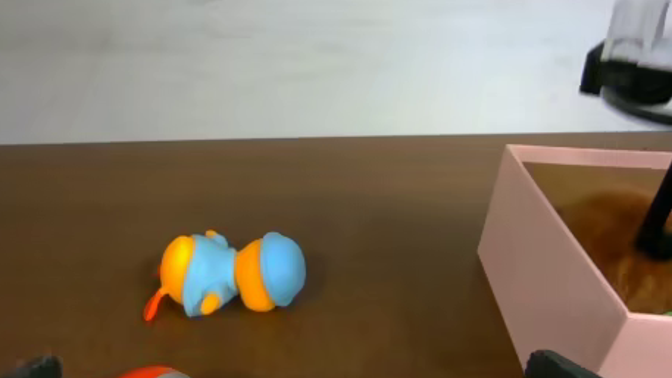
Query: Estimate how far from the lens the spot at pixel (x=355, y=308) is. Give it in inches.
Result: 14.0 in.
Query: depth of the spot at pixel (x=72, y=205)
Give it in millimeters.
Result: 455 mm.
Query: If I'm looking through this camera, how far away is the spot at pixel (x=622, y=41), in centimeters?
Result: 24.5 cm.
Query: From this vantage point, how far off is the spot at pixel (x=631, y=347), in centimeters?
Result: 22.1 cm.
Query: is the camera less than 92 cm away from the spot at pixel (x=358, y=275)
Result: Yes.
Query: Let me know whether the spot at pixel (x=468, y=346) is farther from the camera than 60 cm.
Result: No.
